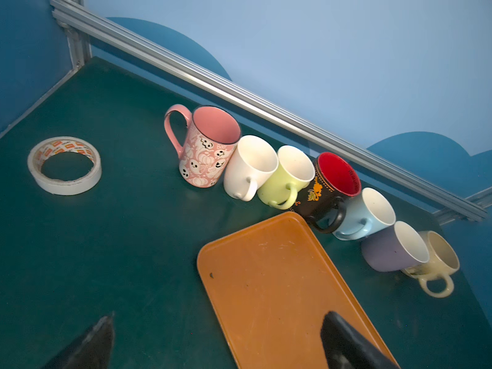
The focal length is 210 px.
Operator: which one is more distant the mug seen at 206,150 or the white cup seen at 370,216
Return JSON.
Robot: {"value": "white cup"}
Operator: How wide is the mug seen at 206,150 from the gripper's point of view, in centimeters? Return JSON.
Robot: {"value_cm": 12.7}
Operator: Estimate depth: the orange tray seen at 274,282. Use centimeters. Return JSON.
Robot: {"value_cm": 36.2}
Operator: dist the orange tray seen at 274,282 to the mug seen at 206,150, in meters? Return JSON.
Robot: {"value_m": 0.240}
